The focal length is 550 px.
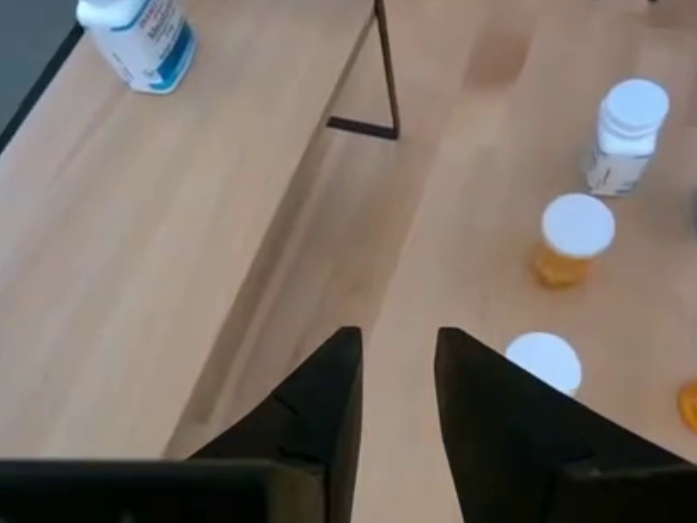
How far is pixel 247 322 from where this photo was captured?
43.7cm

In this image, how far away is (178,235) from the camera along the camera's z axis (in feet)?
0.992

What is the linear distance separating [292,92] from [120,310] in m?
0.161

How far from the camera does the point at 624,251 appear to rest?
0.416 meters

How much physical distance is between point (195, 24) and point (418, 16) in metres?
0.264

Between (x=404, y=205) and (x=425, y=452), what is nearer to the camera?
(x=425, y=452)

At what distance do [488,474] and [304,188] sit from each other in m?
0.420

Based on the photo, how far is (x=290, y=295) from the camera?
442 millimetres

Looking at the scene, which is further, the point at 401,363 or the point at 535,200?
the point at 535,200

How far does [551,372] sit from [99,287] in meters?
0.260

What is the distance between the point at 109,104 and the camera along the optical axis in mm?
351

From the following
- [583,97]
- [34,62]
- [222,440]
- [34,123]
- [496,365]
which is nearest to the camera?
[222,440]

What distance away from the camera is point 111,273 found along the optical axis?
0.298 m

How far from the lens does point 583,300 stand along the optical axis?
15.92 inches

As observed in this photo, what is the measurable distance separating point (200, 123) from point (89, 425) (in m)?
0.181

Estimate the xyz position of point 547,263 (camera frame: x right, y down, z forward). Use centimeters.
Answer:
(14.1, 0.1, 39.2)

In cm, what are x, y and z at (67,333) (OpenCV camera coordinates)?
(-14.7, 3.7, 28.6)

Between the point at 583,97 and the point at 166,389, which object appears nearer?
the point at 166,389

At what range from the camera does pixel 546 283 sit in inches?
16.32

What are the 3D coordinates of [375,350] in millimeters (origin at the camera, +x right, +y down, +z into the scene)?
(20, 66, 413)

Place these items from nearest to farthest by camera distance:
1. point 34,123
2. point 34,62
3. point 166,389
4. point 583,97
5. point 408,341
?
point 166,389
point 34,123
point 408,341
point 583,97
point 34,62

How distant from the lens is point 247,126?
0.328 metres

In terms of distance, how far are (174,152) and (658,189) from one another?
363mm
